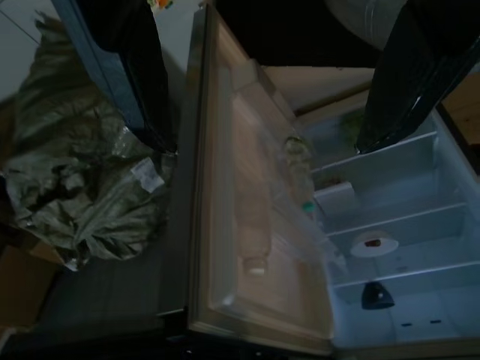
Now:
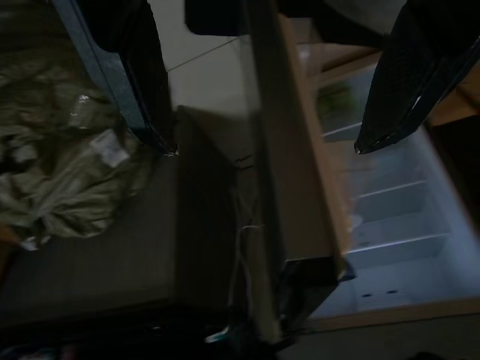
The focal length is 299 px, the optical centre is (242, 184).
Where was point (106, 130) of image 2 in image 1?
[144, 159]
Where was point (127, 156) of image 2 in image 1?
[163, 182]
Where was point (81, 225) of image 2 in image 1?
[119, 248]
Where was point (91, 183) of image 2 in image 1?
[129, 208]
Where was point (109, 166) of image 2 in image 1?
[147, 192]
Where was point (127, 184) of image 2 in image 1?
[162, 208]
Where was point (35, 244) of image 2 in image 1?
[76, 265]
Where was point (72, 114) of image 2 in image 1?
[115, 144]
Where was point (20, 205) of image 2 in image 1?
[66, 229]
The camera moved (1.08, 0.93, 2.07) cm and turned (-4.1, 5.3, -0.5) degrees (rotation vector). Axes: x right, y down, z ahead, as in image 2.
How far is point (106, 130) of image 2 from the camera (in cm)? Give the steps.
Match in image 1: (144, 159)
Lens distortion: small
Without the rotation = (144, 159) rotated by (4.1, -5.3, 0.5) degrees = (112, 135)
Disparity in x = 112 − 106 = 6 px, too small to triangulate
Depth ≈ 83.0 cm
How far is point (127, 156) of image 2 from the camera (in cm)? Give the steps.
Match in image 1: (163, 182)
Lens distortion: small
Without the rotation = (163, 182) rotated by (4.1, -5.3, 0.5) degrees = (132, 159)
Disparity in x = 132 − 127 = 5 px, too small to triangulate
Depth ≈ 93.8 cm
